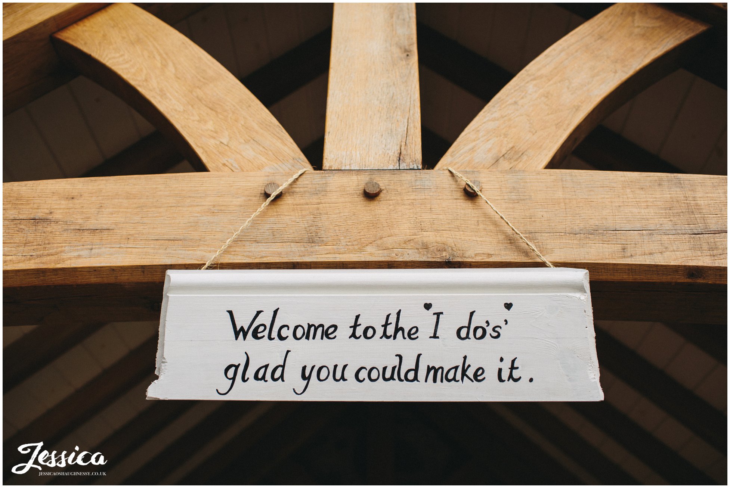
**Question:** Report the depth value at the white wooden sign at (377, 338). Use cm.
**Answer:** 89.5 cm.

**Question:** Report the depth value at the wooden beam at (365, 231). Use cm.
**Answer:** 102.8 cm.

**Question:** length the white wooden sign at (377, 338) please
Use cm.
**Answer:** Roughly 63.8 cm.

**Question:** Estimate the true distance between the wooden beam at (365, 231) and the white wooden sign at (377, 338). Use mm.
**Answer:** Straight line: 210 mm.

